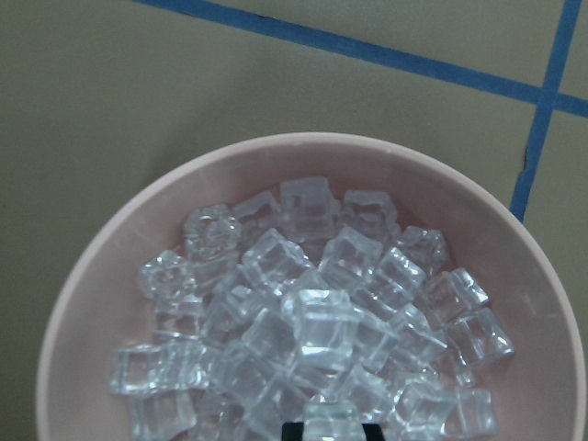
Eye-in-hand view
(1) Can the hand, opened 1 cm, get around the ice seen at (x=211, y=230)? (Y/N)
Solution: N
